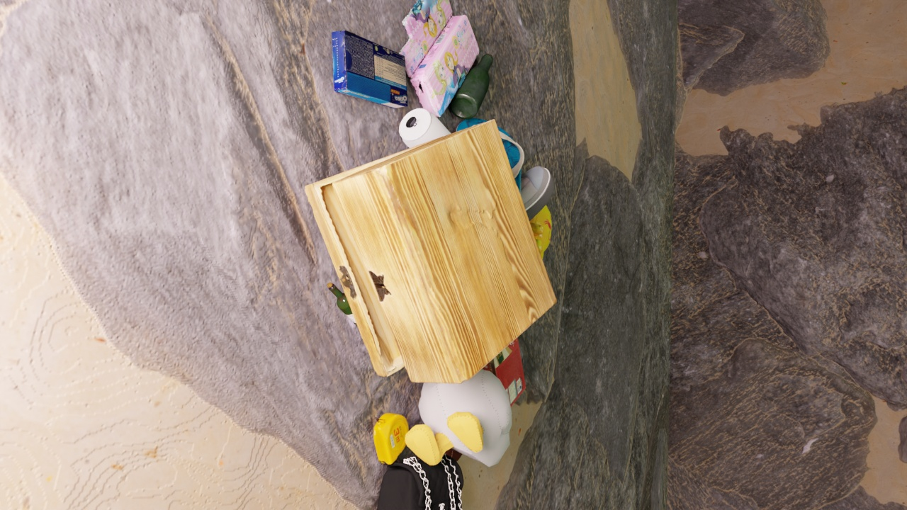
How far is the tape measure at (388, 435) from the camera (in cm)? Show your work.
Opposite edges: (390, 413), (390, 464)
True size ≈ 7.6 cm
Apparent size = 464 − 413 = 51 px
Focal length ≈ 650 px
Depth = focal length × true size ÷ apparent size = 650 × 7.6 ÷ 51 = 96.9 cm
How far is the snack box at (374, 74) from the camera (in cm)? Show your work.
Opposite edges: (332, 32), (407, 105)
True size ≈ 15.2 cm
Apparent size = √((407 − 332)² + (105 − 32)²) = 105 px
Depth = focal length × true size ÷ apparent size = 650 × 15.2 ÷ 105 = 94.1 cm
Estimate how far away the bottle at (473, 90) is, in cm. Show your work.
Opposite edges: (490, 54), (459, 117)
True size ≈ 13.1 cm
Apparent size = √((490 − 459)² + (117 − 54)²) = 70 px
Depth = focal length × true size ÷ apparent size = 650 × 13.1 ÷ 70 = 121.6 cm
